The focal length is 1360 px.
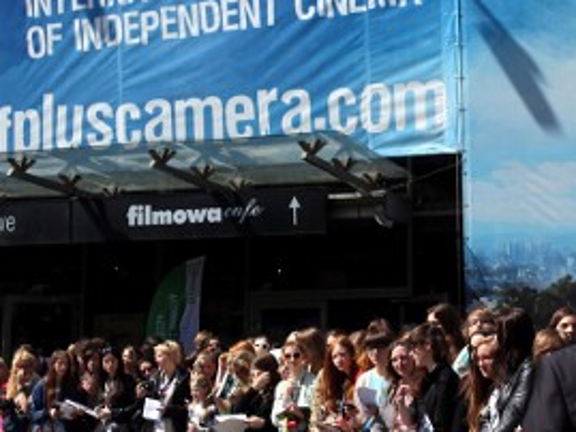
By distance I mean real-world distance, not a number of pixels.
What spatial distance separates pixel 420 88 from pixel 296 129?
57.7 inches

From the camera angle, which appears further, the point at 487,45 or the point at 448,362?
the point at 487,45

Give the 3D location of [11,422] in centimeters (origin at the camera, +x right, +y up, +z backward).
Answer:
(-277, -209, -1424)

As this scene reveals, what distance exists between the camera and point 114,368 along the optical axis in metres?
13.3

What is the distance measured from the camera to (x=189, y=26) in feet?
50.4

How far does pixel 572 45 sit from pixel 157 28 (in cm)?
487

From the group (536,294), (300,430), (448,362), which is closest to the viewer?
(448,362)

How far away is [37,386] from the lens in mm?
14080

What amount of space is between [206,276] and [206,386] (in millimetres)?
3901

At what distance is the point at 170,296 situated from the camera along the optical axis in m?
16.1

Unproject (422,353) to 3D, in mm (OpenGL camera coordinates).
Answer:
(855, -878, -8625)

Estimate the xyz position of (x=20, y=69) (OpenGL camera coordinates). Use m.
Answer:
(-3.11, 1.72, -16.33)

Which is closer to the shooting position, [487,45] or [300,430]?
[300,430]

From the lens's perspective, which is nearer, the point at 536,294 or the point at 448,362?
the point at 448,362

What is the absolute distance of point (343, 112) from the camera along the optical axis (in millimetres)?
14409

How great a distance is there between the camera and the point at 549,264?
521 inches

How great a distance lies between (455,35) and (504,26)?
54cm

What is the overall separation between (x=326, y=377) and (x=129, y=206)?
4867 mm

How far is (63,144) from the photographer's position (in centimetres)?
1593

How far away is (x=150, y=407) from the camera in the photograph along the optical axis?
12.6 m

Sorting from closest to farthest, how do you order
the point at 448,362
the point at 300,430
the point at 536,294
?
the point at 448,362
the point at 300,430
the point at 536,294

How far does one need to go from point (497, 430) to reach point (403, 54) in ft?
25.8

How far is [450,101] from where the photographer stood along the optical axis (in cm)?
1384
